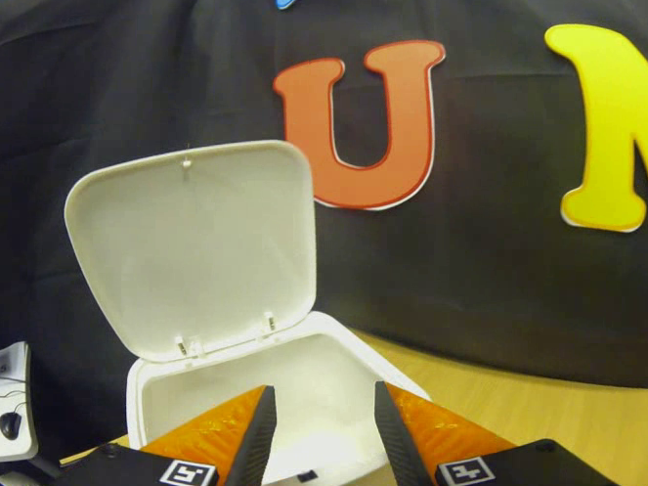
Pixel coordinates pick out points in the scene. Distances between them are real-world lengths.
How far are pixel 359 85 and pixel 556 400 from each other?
68.9 centimetres

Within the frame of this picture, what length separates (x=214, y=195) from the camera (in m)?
0.227

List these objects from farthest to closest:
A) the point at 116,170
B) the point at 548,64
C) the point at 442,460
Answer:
1. the point at 548,64
2. the point at 116,170
3. the point at 442,460

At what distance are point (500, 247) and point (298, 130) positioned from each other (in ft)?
1.228

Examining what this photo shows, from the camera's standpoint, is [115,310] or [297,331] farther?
[297,331]

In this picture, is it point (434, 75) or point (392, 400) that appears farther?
point (434, 75)

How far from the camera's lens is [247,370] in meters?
0.294

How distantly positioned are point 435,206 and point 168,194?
331 millimetres

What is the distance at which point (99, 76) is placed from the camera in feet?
1.834

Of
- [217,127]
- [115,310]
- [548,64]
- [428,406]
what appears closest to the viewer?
[428,406]

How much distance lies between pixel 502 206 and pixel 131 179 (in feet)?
1.342

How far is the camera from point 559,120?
27.5cm

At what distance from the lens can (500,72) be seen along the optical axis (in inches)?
11.27

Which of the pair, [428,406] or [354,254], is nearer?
[428,406]

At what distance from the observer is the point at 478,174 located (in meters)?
0.359

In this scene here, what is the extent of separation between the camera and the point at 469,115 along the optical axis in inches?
13.10

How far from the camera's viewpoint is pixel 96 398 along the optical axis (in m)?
0.741

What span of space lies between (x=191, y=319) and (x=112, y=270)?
8.9cm

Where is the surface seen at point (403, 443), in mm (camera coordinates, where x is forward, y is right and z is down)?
(84, 27, 78)

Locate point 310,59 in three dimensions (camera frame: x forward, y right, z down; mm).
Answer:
(427, -22, -340)

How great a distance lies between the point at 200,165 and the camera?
21.0 centimetres

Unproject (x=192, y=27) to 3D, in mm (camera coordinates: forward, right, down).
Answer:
(468, -281, -524)

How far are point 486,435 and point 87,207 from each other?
0.264 meters
